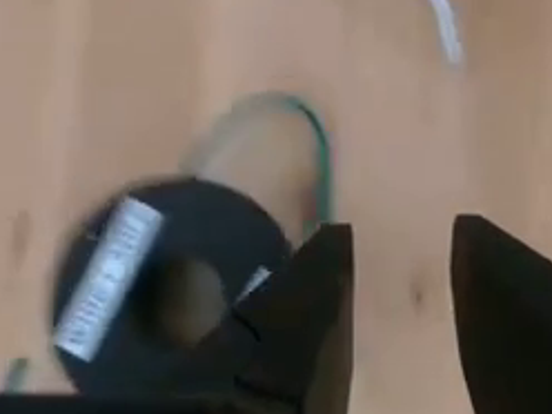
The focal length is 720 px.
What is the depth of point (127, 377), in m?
0.186
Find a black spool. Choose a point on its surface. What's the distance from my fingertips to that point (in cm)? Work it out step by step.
Where the fingertips would meet: at (410, 255), depth ≈ 11.0 cm
Black spool: at (217, 230), depth ≈ 19.6 cm
Forward = object depth − fingertip depth = 19.6 − 11.0 = 8.6 cm
Right of the fingertips ≈ -4.4 cm
Down from the fingertips ≈ 0.8 cm
Straight-line distance = √(forward² + right² + down²) = √(8.6² + (-4.4)² + 0.8²) = 9.7 cm
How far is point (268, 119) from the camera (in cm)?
23.5
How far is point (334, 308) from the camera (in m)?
0.075
